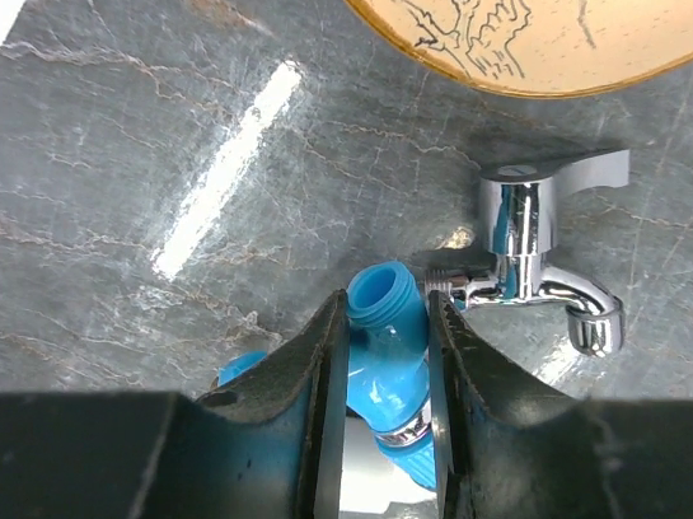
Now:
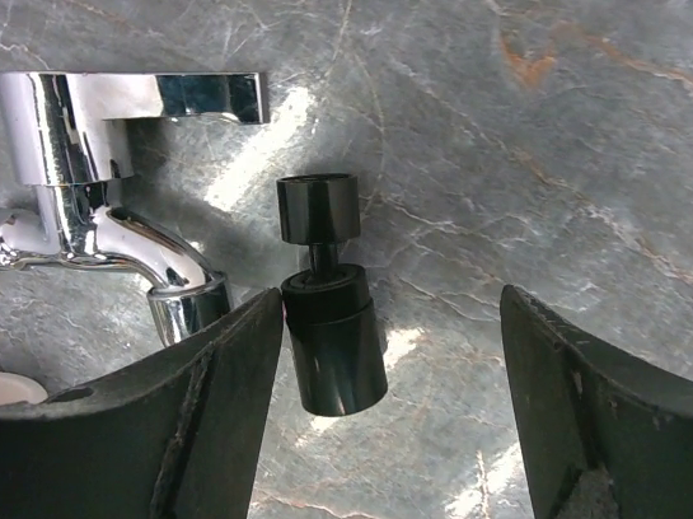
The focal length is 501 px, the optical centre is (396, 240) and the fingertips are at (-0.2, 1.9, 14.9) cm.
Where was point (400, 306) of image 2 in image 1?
out of view
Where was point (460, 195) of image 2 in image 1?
out of view
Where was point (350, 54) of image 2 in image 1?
[684, 126]
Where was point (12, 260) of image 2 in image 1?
[468, 306]
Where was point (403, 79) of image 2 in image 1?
out of view
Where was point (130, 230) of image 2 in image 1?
[571, 276]
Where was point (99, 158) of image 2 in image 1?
[552, 230]
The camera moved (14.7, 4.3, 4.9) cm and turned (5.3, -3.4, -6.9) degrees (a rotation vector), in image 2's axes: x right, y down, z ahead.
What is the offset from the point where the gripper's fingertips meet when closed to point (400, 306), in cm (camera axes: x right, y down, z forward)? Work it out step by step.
Same point in image 1: out of view, so can't triangulate
Depth by eye ≈ 16.8 cm
Right of the camera = (x - centre x) × depth / focal length = (400 - 396) × 16.8 / 501 = 0.1 cm
Down from the camera = (y - centre y) × depth / focal length = (306 - 240) × 16.8 / 501 = 2.2 cm
From the fingertips = (right, down, depth) - fingertips = (0.1, 2.2, 16.8) - (-0.2, 1.9, 14.9) = (0.3, 0.3, 1.9) cm
Between the fingers? maybe
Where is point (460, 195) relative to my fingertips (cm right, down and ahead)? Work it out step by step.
Same point in image 1: out of view, so can't triangulate
Depth by eye ≈ 15.9 cm
Right of the camera = (x - centre x) × depth / focal length = (460 - 396) × 15.9 / 501 = 2.0 cm
Down from the camera = (y - centre y) × depth / focal length = (195 - 240) × 15.9 / 501 = -1.4 cm
From the fingertips = (right, down, depth) - fingertips = (2.0, -1.4, 15.9) - (-0.2, 1.9, 14.9) = (2.2, -3.3, 1.0) cm
Between the fingers? no
